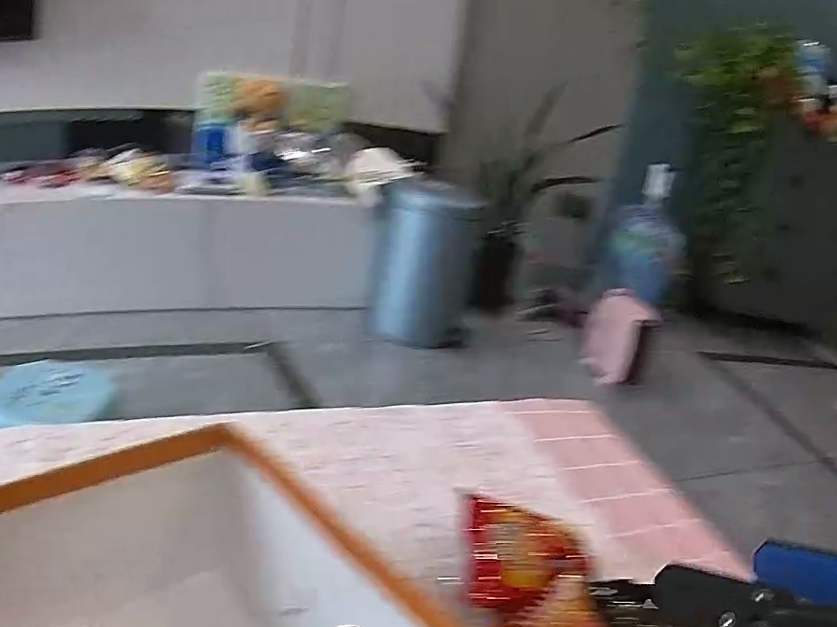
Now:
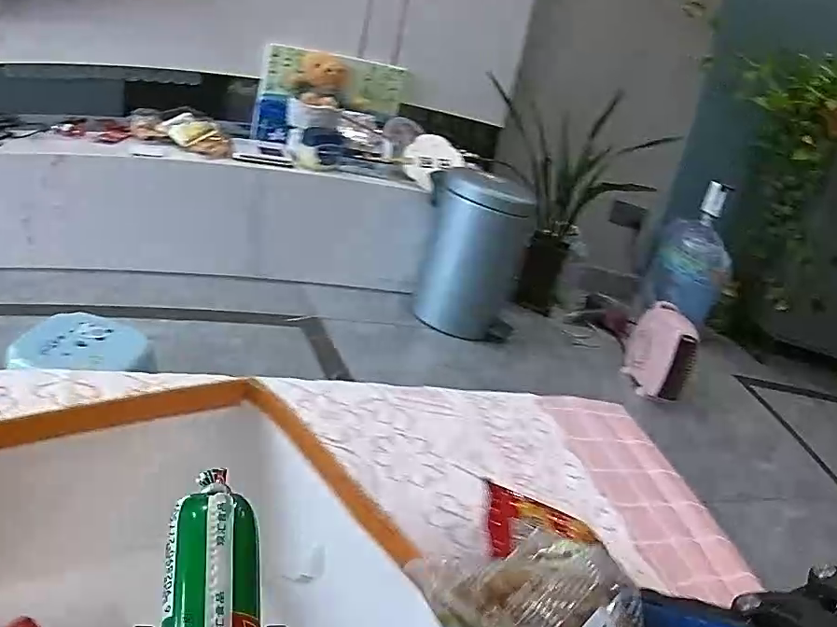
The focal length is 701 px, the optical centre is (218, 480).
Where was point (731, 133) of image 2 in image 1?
[669, 114]
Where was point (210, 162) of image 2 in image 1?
[157, 198]
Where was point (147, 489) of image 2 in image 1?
[133, 538]
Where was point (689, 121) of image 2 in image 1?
[627, 107]
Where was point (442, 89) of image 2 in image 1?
[380, 101]
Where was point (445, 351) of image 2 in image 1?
[407, 361]
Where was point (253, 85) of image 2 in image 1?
[191, 116]
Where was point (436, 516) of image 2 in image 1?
[413, 531]
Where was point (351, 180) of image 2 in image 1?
[297, 201]
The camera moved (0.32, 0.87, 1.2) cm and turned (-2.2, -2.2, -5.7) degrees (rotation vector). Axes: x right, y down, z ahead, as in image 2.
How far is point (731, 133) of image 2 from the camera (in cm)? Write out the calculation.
Same point in image 1: (669, 114)
Lens distortion: too large to triangulate
Depth by eye ≈ 173.8 cm
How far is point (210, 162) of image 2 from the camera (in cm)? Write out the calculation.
Same point in image 1: (157, 198)
Lens distortion: too large to triangulate
Depth by eye ≈ 150.2 cm
